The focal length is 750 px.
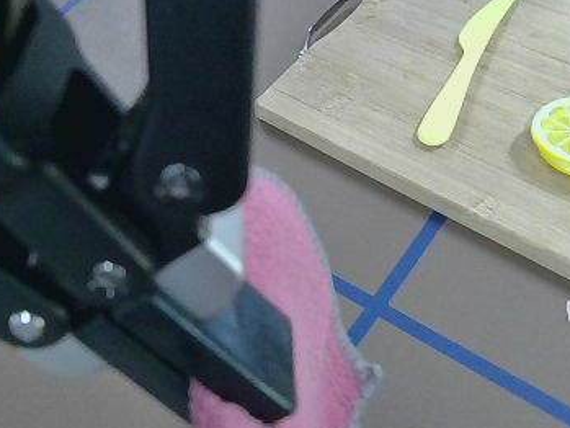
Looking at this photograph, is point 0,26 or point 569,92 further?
point 569,92

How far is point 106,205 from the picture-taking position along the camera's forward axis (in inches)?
3.84

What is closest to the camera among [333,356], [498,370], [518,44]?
[333,356]

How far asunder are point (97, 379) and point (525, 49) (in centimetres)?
38.5

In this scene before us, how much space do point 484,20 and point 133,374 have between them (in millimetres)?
529

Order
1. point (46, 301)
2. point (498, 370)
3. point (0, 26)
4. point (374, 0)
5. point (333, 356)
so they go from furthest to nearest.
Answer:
1. point (374, 0)
2. point (498, 370)
3. point (333, 356)
4. point (46, 301)
5. point (0, 26)

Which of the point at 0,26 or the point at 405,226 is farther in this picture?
the point at 405,226

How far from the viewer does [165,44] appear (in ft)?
0.27

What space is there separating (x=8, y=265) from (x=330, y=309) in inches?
3.65

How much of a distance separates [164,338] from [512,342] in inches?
14.82

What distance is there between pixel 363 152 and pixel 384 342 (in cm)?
13.8

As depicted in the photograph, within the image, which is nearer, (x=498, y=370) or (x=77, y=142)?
(x=77, y=142)

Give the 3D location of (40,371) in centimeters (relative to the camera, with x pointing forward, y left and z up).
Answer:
(46.8, 15.5, -10.0)

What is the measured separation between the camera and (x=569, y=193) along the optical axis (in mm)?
496

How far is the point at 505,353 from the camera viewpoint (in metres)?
0.45

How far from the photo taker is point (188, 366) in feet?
0.40

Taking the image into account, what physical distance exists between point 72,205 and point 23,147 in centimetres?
1.0

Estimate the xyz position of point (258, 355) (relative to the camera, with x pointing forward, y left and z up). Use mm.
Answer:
(129, 5, -24)

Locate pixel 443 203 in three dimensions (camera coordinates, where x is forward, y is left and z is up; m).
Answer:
(0.506, -0.103, 0.007)

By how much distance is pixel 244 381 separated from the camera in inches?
4.89

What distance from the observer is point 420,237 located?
0.50 m

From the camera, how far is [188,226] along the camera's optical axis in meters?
0.10

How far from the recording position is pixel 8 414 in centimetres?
45.2
